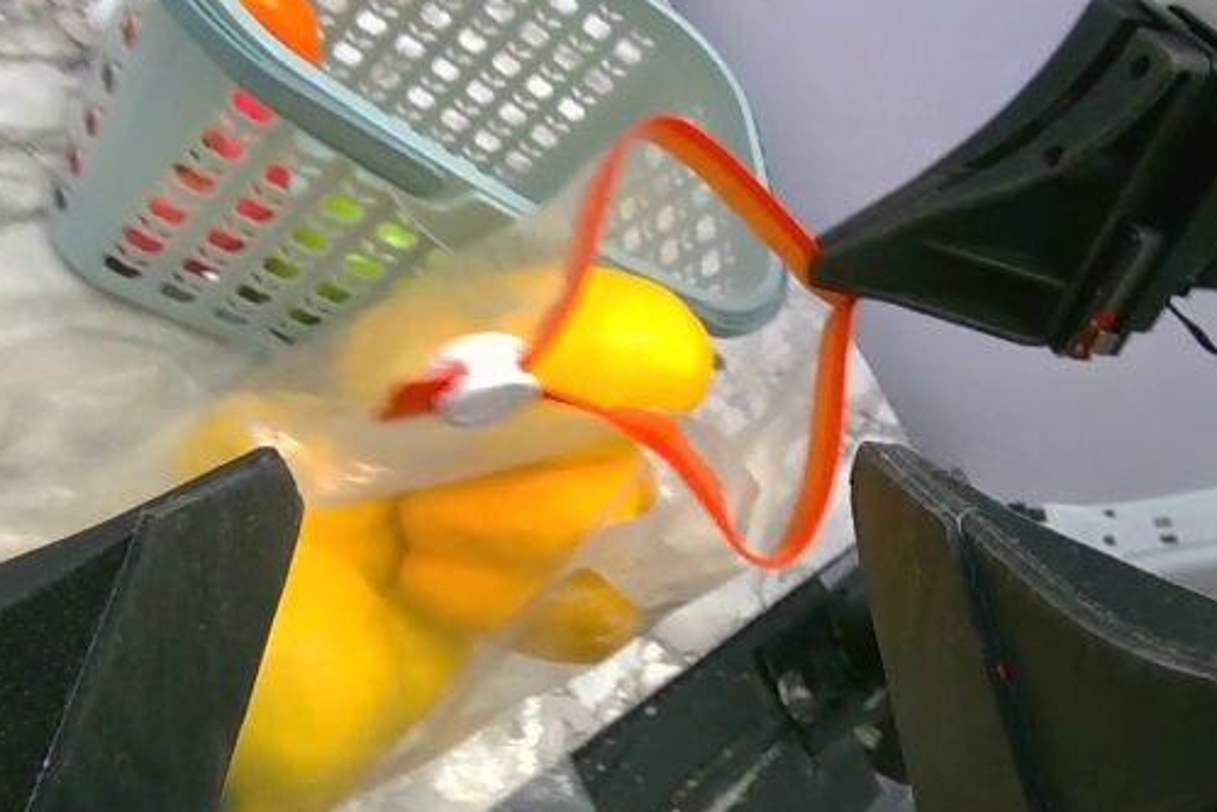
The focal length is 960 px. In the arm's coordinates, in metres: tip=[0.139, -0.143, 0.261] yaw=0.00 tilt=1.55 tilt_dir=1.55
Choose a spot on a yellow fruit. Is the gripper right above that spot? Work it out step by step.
Yellow fruit: at (530, 518)
Spot straight below the gripper: (54, 785)
Offset right in the image ≈ 0.052 m
Offset up in the image ≈ 0.042 m
Image right, in the arm's axes = (cos(yaw), sin(yaw)) = (cos(0.00), sin(0.00)) = (1.000, 0.000)
Image up, in the arm's axes = (-sin(yaw), cos(yaw)) = (0.000, 1.000)
Move = offset right × image right + offset up × image up = 0.052 × (1.000, 0.000) + 0.042 × (0.000, 1.000) = (0.052, 0.042) m
Goal = tip + move = (0.139, -0.143) + (0.052, 0.042) = (0.191, -0.101) m
Distance to move = √(0.052² + 0.042²) = 0.067 m
Lined up (within 0.02 m)? 0.067 ≥ 0.02, so no
